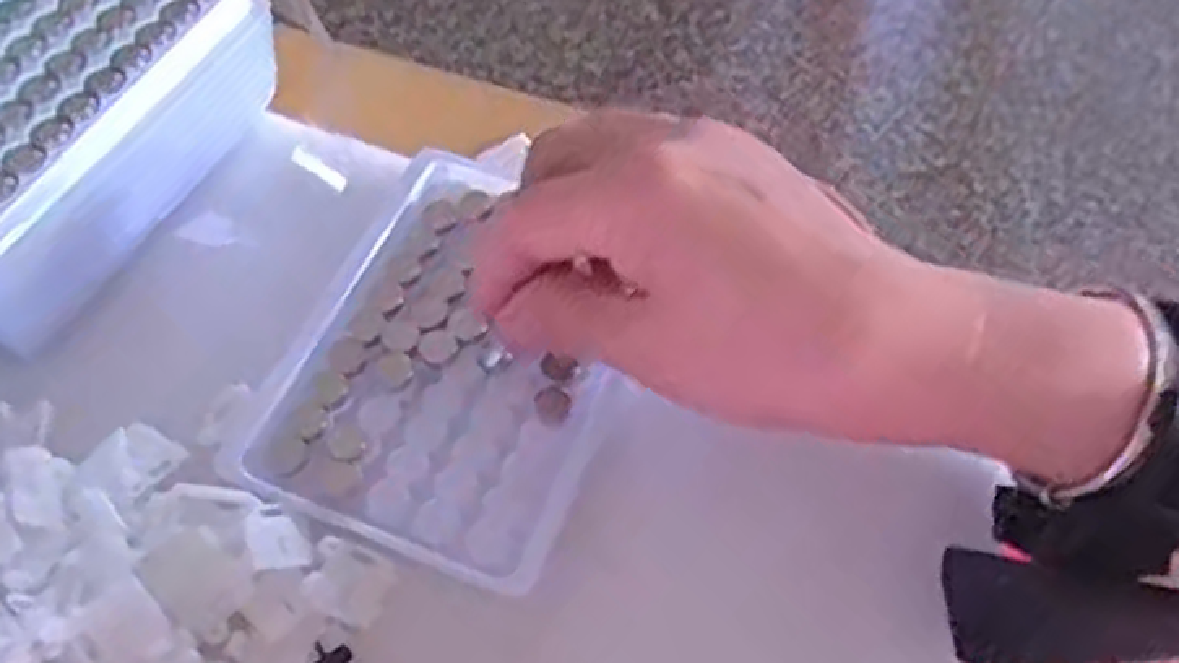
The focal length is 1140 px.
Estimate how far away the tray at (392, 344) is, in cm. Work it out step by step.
Endpoints: (515, 174), (350, 531)
Actual span ≈ 11.6 cm
Span in the image = √((515 - 350)² + (531 - 174)²) = 393 px
Depth = focal length × actual span / span in the image = 1140 × 11.6 / 393 = 33.6 cm
